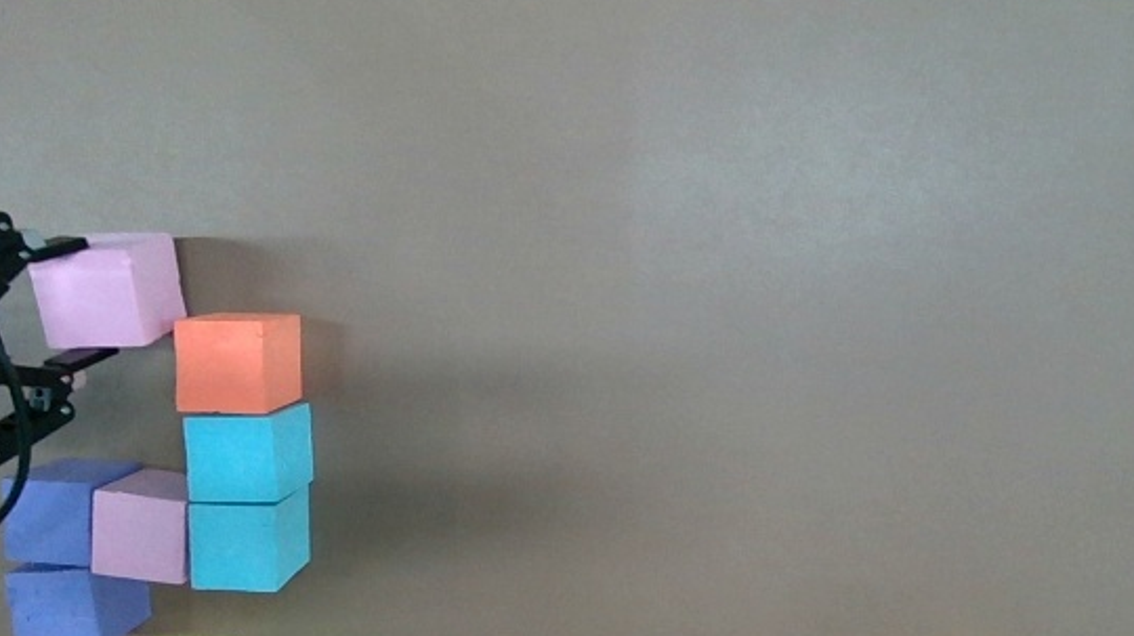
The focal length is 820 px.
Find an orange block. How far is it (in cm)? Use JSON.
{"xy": [240, 362], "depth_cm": 53.3}
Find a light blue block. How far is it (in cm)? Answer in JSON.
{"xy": [244, 460], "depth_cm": 54.4}
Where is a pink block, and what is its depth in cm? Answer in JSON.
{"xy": [114, 292], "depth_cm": 51.9}
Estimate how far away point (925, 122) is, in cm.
56.5
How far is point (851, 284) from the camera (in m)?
0.580
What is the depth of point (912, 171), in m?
0.569
